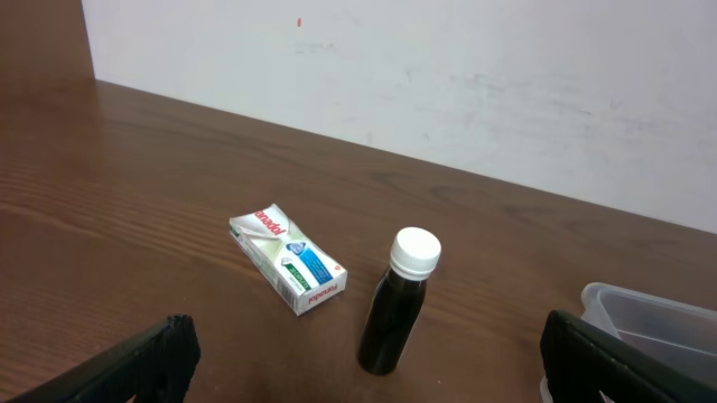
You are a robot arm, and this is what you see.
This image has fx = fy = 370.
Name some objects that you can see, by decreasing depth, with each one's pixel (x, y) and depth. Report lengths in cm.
clear plastic container: [680, 336], 25.7 cm
black bottle: [398, 299], 23.1 cm

